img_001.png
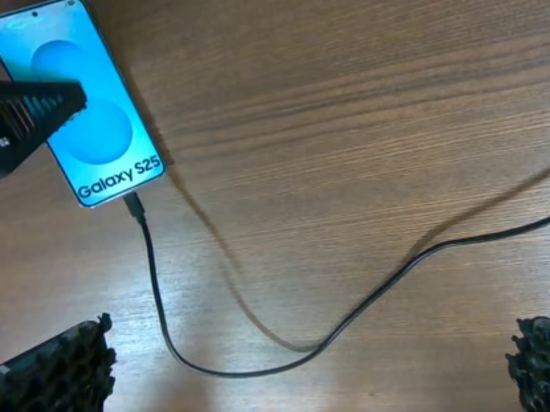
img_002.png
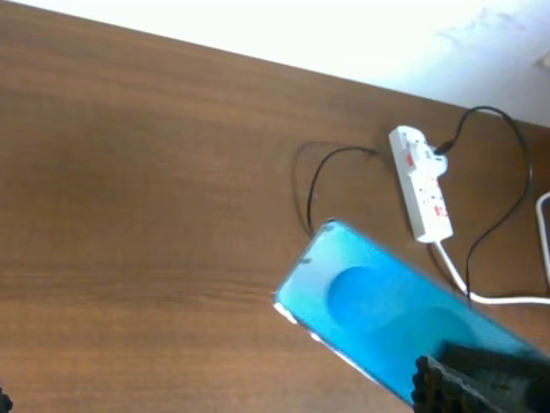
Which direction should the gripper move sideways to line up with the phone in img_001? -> Left
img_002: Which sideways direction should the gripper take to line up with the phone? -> Right
